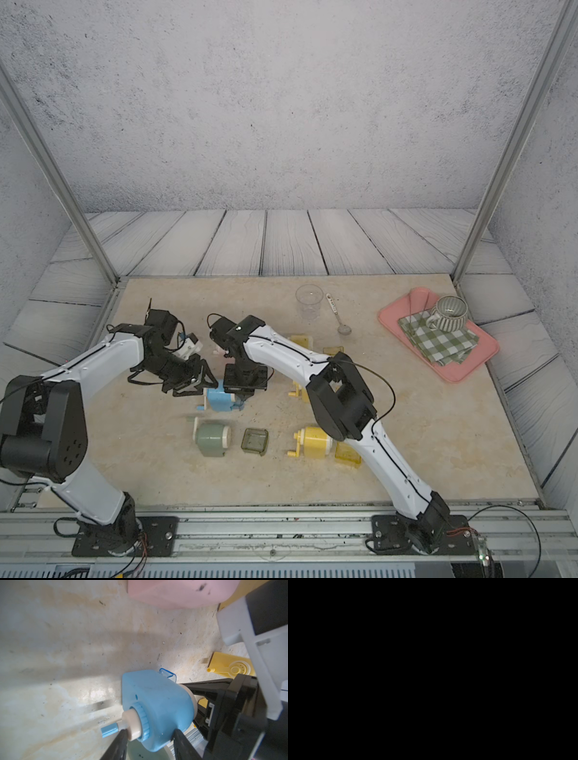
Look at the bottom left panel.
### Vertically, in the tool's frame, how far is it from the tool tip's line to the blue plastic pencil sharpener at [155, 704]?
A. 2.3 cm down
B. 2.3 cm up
B

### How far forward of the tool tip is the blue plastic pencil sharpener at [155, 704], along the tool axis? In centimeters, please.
0.7 cm.

